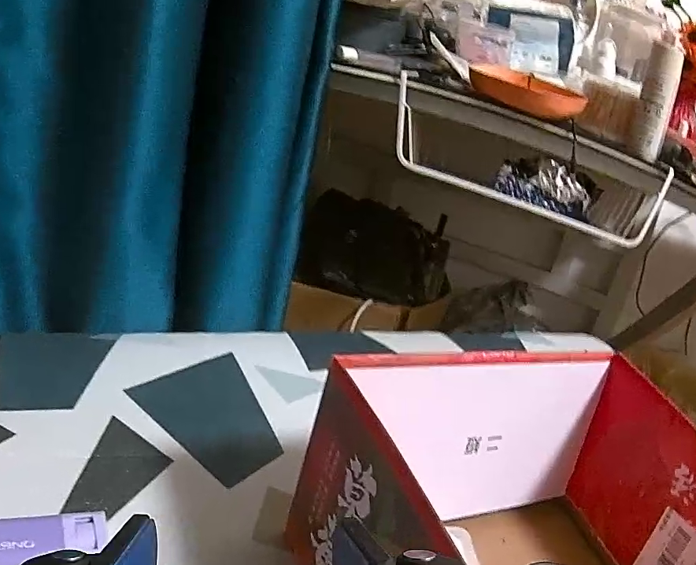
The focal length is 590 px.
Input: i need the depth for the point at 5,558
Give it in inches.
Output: About 9 in.
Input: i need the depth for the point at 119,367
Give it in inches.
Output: About 17 in.
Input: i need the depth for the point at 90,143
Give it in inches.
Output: About 16 in.
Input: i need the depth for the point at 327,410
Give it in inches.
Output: About 11 in.
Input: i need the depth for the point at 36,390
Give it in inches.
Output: About 15 in.
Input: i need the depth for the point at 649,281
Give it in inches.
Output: About 47 in.
